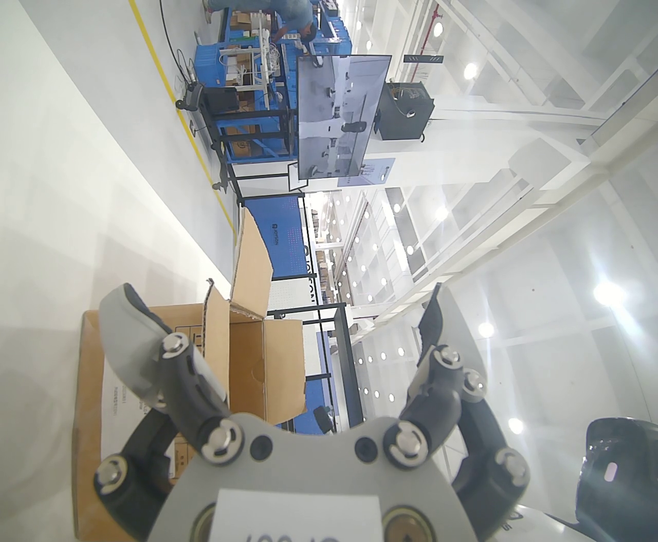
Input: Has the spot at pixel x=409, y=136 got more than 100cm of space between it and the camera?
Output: Yes.
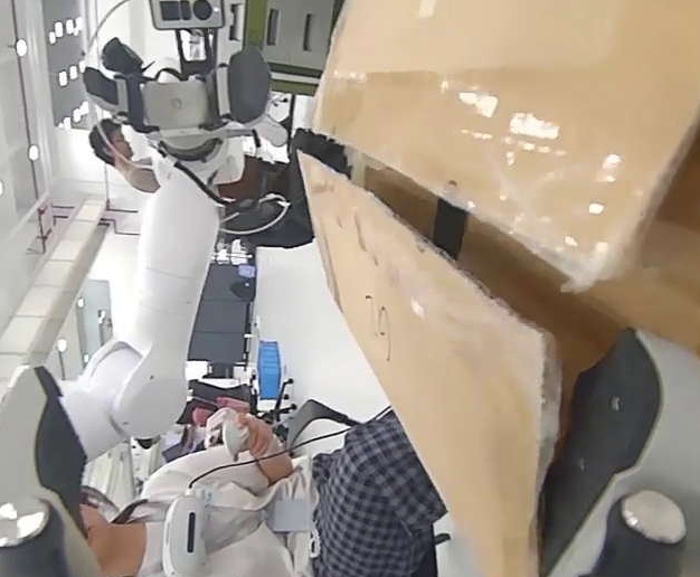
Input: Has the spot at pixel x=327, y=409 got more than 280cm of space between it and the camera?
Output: No.
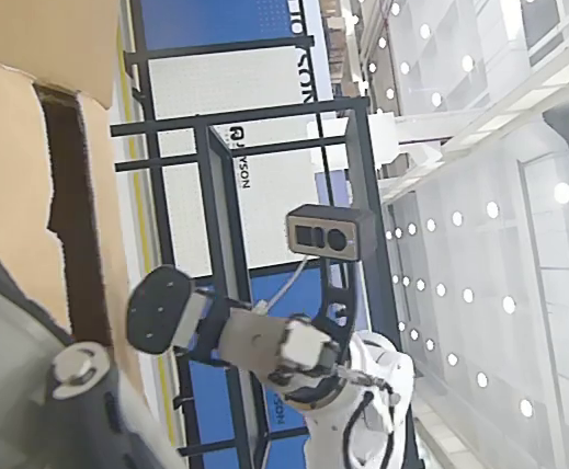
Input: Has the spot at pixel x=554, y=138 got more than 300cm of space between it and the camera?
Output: Yes.
